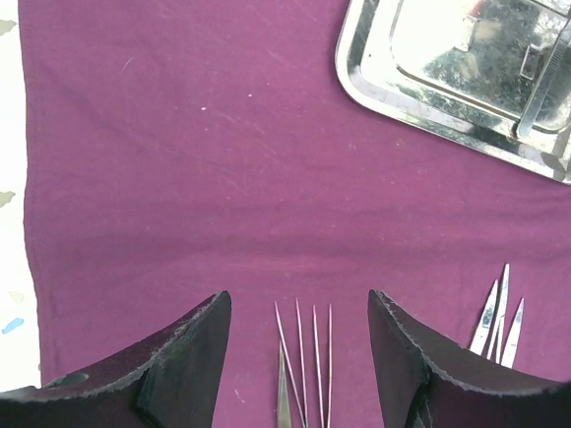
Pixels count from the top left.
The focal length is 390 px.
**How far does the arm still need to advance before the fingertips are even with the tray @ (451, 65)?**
That'd be 20.8 centimeters.

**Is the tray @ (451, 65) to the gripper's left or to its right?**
Easy: right.

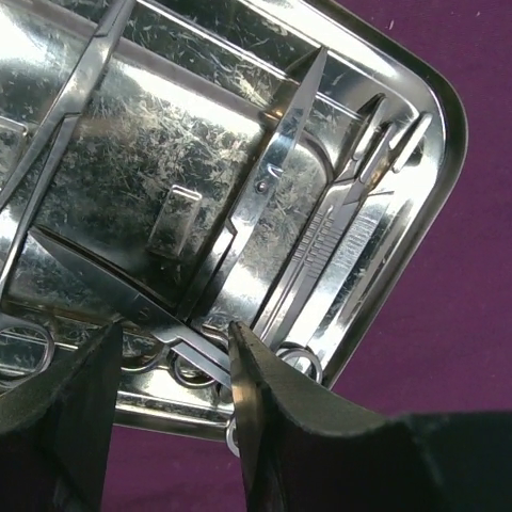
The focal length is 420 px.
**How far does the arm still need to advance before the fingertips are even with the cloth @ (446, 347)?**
That'd be 2.4 centimeters.

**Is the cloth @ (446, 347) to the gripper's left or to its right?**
Easy: right.

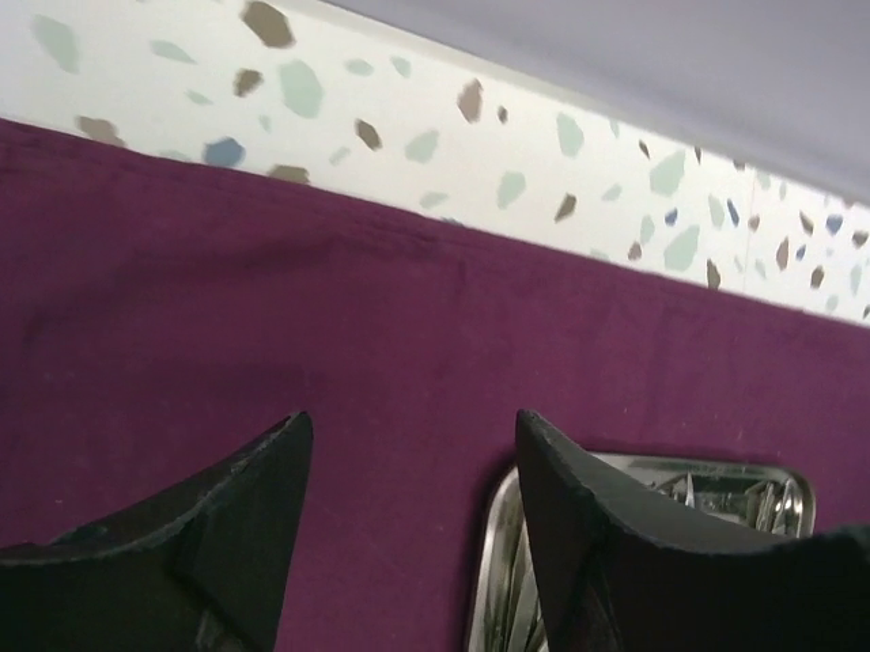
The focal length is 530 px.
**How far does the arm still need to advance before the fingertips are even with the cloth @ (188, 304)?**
That'd be 6.3 centimeters.

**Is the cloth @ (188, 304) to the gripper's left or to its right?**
Easy: left.

